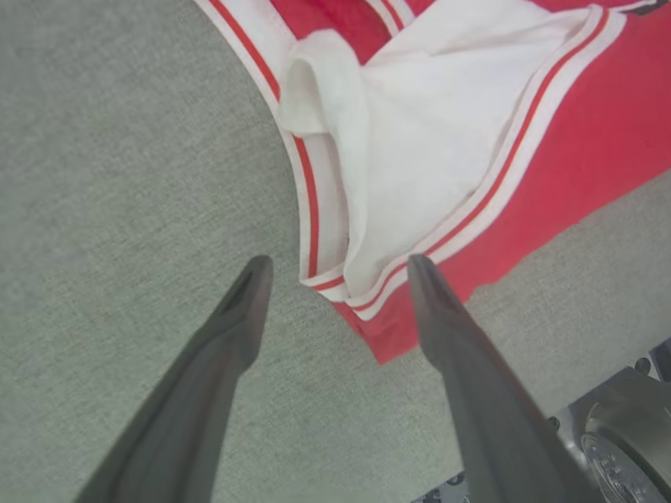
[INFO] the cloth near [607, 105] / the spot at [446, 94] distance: 0.082 m.
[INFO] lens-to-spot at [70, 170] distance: 0.148 m.
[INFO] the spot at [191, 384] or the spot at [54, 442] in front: The spot at [191, 384].
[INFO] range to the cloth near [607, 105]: 0.149 m.
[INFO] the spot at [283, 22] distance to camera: 0.141 m.
